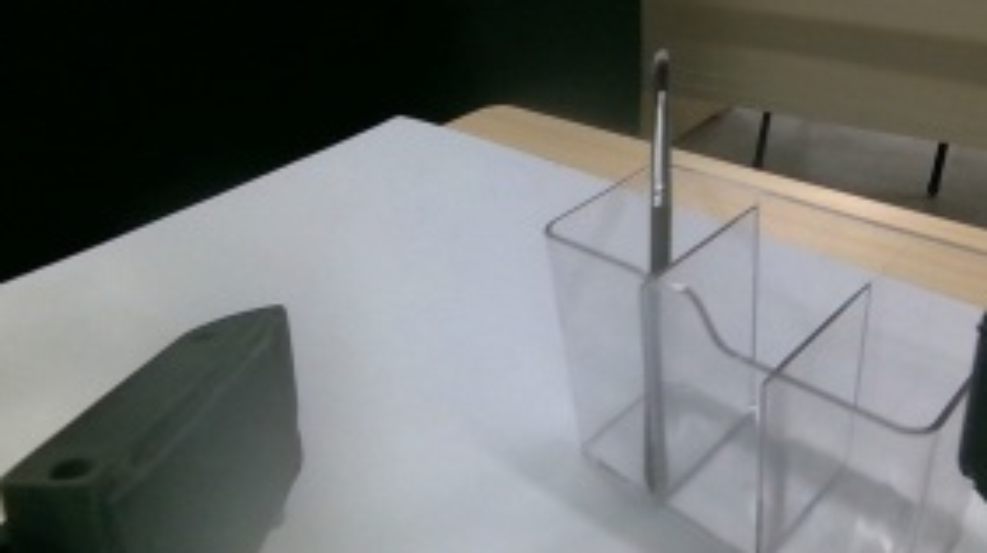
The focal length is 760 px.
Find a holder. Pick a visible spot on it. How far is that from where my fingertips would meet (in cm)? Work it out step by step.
Where the fingertips would meet: pixel (622, 332), depth ≈ 11.2 cm
Holder: pixel (792, 481), depth ≈ 21.2 cm
Forward = object depth − fingertip depth = 21.2 − 11.2 = 10.0 cm
Right of the fingertips ≈ 5.6 cm
Down from the fingertips ≈ 4.7 cm
Total distance = √(forward² + right² + down²) = √(10.0² + 5.6² + 4.7²) = 12.4 cm
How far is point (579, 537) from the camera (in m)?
0.266
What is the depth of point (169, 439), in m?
0.066
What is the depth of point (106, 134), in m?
0.779
